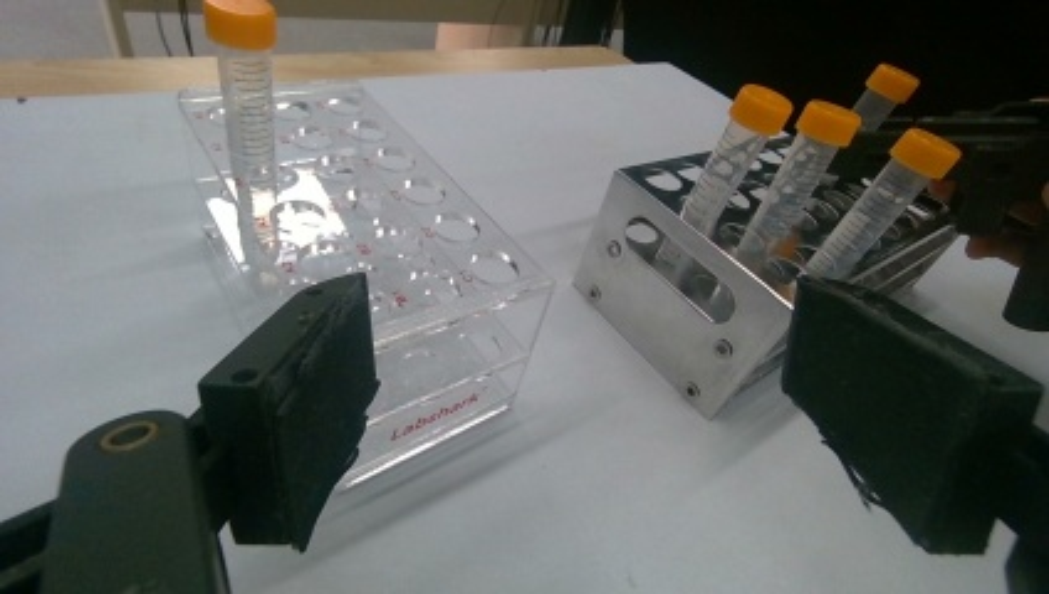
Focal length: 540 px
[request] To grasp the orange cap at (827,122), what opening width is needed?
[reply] 2.0 cm
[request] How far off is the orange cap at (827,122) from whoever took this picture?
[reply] 20.5 cm
